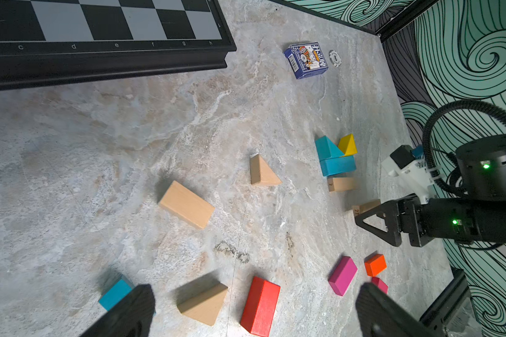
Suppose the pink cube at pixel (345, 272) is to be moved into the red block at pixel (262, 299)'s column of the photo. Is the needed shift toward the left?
yes
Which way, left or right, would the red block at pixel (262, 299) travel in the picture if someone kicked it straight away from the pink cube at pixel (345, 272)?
left
